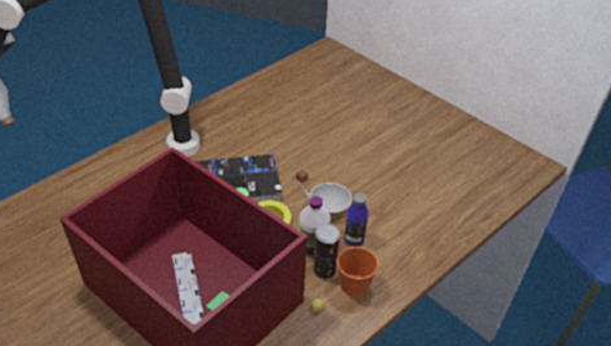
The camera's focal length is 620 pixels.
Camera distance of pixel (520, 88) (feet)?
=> Around 5.7 feet
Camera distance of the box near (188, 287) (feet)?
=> Around 4.4 feet
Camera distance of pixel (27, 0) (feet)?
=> Around 4.4 feet
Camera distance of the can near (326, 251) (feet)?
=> Around 4.4 feet
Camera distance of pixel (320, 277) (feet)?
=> Around 4.6 feet
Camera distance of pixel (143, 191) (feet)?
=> Around 4.5 feet
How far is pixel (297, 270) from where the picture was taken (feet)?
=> Around 4.1 feet
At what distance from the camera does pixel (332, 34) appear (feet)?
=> Around 7.1 feet
